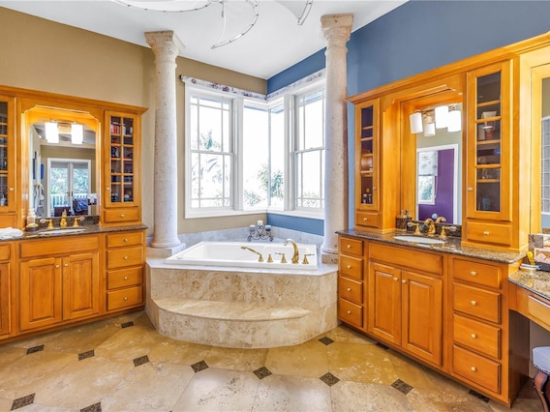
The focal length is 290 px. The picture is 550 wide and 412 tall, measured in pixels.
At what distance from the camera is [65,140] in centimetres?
308

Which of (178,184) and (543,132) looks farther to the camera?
(178,184)

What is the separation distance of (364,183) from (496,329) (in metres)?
1.54

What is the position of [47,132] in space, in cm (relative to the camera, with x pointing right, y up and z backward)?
(-238, 78, -299)

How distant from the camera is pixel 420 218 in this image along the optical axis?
8.73ft

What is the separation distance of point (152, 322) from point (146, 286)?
0.40 m

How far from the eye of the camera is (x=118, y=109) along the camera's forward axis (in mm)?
3104

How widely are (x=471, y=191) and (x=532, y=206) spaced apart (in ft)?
1.23

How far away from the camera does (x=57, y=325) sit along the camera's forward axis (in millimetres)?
2624

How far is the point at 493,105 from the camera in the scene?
6.55 ft

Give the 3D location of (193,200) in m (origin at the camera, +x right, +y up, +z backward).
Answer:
(-1.19, 0.08, -4.15)

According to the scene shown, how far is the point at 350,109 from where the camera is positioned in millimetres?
3251

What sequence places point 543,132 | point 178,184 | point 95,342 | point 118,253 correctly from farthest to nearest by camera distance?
point 178,184, point 118,253, point 95,342, point 543,132

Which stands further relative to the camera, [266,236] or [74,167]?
[266,236]

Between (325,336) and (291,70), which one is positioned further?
(291,70)

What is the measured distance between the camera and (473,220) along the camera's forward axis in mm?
2089

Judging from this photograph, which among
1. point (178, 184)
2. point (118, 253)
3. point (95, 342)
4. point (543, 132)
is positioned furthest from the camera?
point (178, 184)

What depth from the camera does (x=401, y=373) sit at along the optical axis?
81.8 inches

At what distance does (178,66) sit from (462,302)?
13.3 ft

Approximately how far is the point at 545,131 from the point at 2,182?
173 inches

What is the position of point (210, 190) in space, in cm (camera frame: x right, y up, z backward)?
(-96, 24, -429)

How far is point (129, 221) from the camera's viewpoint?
10.5ft

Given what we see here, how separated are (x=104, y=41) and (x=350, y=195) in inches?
133
